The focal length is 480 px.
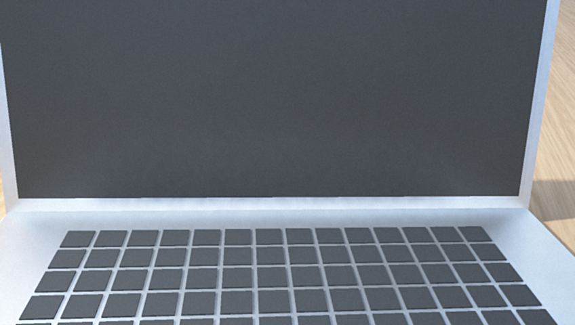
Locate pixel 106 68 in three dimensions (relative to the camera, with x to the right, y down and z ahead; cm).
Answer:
(-11.1, -5.8, 29.4)

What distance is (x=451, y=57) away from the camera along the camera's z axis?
312 mm

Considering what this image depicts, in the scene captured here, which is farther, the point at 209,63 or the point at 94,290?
the point at 209,63

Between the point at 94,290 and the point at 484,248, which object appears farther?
the point at 484,248

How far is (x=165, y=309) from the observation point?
23.8 cm

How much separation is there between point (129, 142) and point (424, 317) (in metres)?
0.203

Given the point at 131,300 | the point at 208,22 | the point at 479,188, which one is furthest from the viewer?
the point at 479,188

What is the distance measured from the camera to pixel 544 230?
0.318 meters

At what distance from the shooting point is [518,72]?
31.8 centimetres

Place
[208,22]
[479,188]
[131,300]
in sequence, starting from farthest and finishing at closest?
1. [479,188]
2. [208,22]
3. [131,300]

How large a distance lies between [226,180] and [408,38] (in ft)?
0.489

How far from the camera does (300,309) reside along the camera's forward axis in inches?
9.51

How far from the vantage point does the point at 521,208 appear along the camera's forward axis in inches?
13.45

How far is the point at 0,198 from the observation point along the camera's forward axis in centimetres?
34.6

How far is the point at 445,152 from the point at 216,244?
0.165 meters

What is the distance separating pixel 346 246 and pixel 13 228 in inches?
8.04

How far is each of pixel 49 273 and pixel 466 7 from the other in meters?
0.292

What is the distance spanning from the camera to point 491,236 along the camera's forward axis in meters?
0.309

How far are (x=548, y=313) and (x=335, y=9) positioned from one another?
8.19 inches

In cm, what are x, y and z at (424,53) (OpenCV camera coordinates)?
(8.9, -7.1, 30.9)

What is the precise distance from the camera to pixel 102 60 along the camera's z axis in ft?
0.961

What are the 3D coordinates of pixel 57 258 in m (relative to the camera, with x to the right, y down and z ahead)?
(-0.129, 0.054, 0.269)
